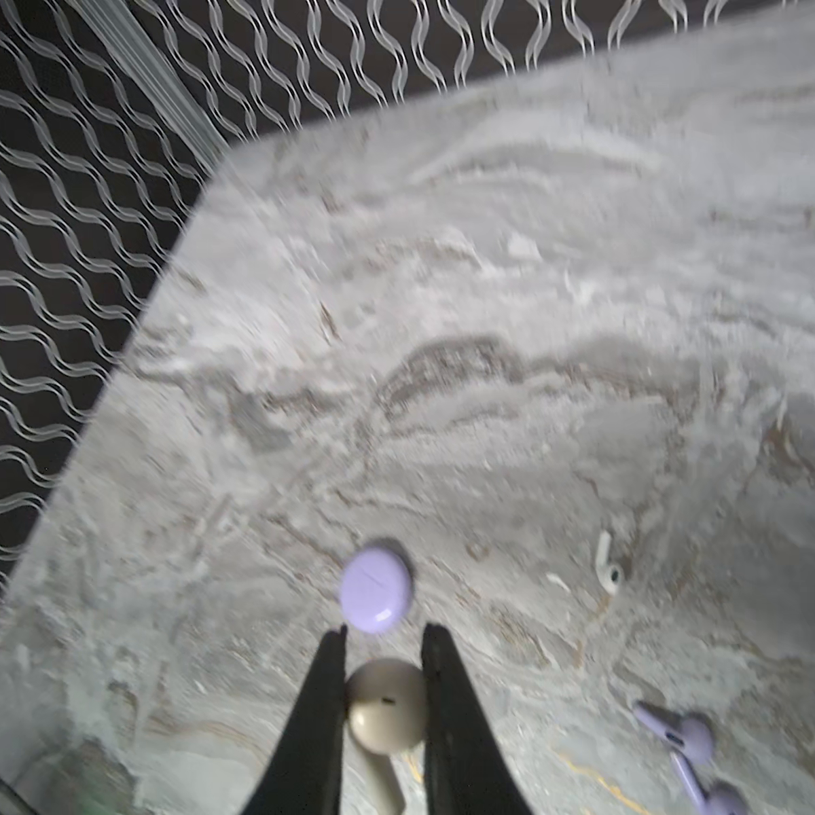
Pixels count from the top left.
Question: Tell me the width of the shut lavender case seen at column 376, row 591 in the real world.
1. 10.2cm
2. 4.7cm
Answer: 2

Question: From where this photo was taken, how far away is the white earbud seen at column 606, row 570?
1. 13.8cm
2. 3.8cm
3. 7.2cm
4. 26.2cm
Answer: 4

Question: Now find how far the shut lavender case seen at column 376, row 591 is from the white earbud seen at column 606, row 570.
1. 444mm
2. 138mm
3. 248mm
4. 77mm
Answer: 2

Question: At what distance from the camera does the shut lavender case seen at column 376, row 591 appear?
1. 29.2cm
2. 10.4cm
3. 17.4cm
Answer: 1

